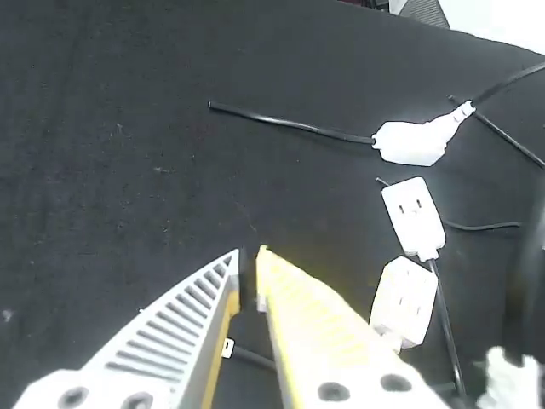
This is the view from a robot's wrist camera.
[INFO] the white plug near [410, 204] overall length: 55 mm
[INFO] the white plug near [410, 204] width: 31 mm
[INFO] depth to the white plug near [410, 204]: 264 mm
